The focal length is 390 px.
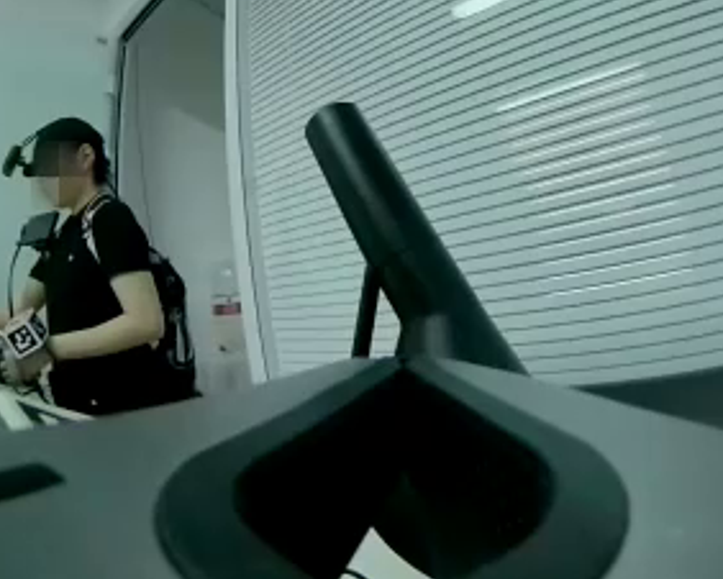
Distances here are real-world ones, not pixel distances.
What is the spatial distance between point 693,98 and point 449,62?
1.189 ft

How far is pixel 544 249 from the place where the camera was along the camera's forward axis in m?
0.490

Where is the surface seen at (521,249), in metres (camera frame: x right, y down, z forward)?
(0.222, -0.049, 0.511)

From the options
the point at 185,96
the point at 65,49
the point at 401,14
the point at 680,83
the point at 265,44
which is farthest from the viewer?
the point at 185,96

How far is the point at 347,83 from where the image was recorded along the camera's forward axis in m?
0.650

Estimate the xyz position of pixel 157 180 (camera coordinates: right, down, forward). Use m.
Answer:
(-1.041, -0.498, 1.821)

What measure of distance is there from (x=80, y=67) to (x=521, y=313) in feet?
6.096

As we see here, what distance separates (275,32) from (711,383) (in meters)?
1.019

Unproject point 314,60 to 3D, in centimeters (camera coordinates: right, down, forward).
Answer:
(-10.9, -45.6, 69.3)

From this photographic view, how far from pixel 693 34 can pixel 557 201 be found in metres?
0.294

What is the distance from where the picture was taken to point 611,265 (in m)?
0.439

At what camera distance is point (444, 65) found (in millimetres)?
527

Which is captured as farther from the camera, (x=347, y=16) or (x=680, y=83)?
(x=347, y=16)

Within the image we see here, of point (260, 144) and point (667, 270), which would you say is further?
point (260, 144)

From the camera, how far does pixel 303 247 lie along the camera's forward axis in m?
0.767

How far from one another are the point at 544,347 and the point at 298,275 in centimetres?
47.8

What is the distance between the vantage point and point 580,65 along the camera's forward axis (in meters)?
0.405

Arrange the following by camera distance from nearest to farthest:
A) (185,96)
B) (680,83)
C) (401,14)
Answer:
1. (680,83)
2. (401,14)
3. (185,96)

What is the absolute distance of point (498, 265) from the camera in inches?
21.09

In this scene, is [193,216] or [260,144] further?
[193,216]

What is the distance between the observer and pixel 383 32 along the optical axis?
1.921 ft

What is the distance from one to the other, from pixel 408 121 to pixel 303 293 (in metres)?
0.392

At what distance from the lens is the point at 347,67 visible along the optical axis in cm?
64.5
